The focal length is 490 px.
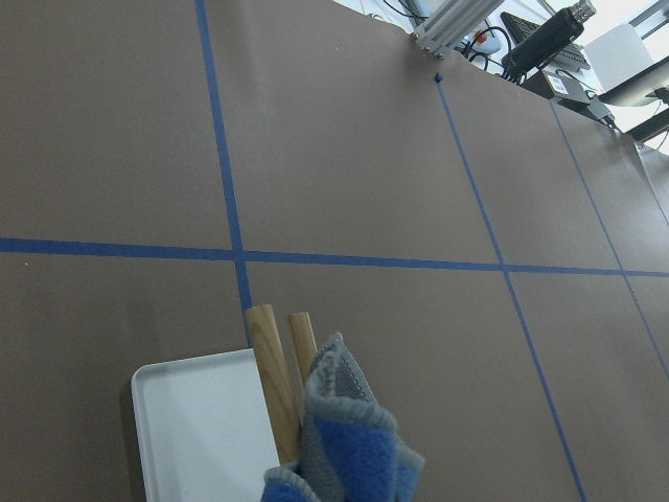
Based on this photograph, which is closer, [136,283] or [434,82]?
[136,283]

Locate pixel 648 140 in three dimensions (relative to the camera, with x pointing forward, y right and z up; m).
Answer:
(1.439, 0.931, 0.336)

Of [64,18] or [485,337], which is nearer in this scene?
[64,18]

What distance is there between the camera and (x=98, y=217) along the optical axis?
364mm

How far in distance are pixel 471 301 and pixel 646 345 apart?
0.462 metres

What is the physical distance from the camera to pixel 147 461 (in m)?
0.313

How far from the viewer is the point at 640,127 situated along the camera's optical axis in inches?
53.43

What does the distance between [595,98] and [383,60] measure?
3.094 feet

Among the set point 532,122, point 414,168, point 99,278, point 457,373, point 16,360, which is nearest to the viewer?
point 16,360

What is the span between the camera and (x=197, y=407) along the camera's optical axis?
34.9 cm

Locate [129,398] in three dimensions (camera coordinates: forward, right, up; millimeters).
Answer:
(327, -139, -98)

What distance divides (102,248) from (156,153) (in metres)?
0.102

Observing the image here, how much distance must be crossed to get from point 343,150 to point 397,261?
14.5 centimetres

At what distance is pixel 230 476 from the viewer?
344 mm

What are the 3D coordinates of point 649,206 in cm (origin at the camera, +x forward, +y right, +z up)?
(117.2, 76.1, 11.4)

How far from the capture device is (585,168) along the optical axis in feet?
3.324

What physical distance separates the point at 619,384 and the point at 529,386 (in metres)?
0.236

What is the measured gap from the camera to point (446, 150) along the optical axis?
708mm

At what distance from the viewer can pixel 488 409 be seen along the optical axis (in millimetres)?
537

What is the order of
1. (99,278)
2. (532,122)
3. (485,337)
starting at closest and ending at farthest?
1. (99,278)
2. (485,337)
3. (532,122)

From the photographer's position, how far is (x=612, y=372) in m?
0.735

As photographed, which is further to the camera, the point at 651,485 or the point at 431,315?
the point at 651,485

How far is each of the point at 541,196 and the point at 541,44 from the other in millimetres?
548
